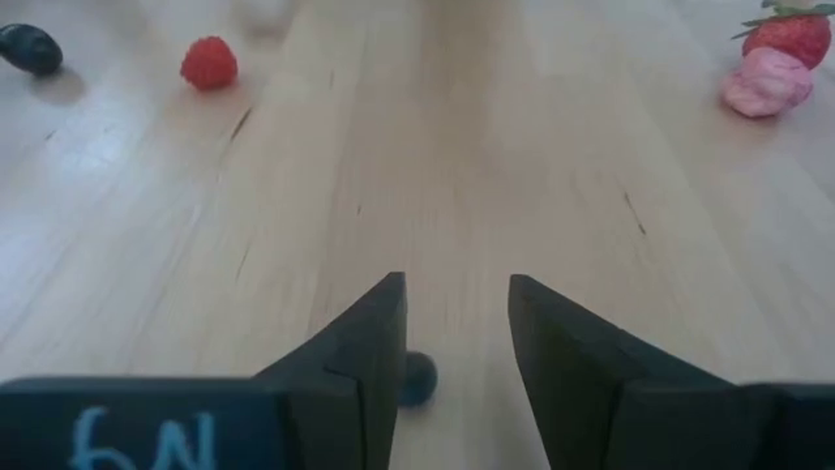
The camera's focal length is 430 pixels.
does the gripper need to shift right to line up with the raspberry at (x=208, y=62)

no

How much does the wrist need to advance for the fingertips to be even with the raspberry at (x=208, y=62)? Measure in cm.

13.0 cm

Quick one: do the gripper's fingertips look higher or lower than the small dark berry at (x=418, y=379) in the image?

higher

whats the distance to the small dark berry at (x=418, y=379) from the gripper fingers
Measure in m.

0.024 m

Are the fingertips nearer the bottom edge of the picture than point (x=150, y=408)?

no

